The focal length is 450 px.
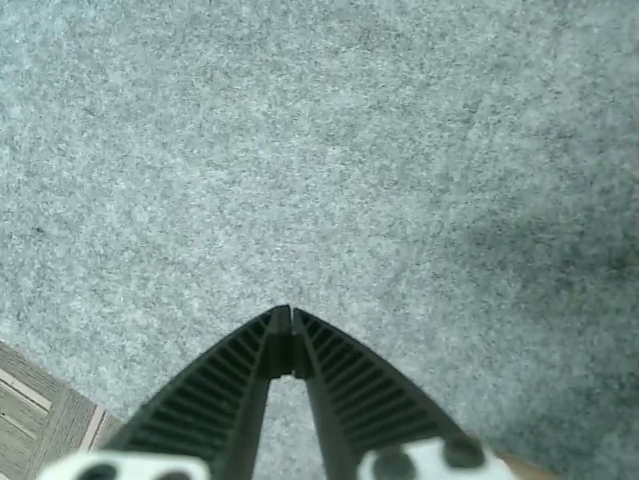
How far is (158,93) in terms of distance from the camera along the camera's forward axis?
26.8cm

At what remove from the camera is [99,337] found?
0.895 feet

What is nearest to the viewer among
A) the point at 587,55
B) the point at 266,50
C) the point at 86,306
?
the point at 587,55

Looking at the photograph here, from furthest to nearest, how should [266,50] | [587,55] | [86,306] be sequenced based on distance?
[86,306]
[266,50]
[587,55]

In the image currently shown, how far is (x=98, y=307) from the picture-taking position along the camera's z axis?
0.899ft

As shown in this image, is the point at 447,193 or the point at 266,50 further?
the point at 266,50

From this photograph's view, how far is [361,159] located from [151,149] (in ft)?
0.415

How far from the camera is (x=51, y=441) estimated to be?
1080 mm

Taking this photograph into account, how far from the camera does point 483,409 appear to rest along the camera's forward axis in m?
0.218

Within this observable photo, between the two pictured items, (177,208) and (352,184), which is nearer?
(352,184)

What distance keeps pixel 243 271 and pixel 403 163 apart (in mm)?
105

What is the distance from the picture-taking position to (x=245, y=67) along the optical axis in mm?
255

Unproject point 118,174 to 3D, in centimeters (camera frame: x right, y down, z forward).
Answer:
(-12.0, -4.0, 27.3)

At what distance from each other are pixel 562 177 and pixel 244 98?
6.69 inches

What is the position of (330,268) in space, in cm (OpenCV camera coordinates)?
(0.7, 1.5, 23.9)

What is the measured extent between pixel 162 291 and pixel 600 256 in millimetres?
229

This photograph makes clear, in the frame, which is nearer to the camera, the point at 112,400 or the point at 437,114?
the point at 437,114

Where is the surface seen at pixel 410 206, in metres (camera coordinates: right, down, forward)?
(0.048, -0.018, 0.230)

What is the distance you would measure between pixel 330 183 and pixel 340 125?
3.1 cm

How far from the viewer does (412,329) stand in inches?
8.98

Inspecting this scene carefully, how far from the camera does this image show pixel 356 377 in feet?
0.319

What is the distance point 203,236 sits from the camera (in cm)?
25.8

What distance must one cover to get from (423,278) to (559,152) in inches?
3.43
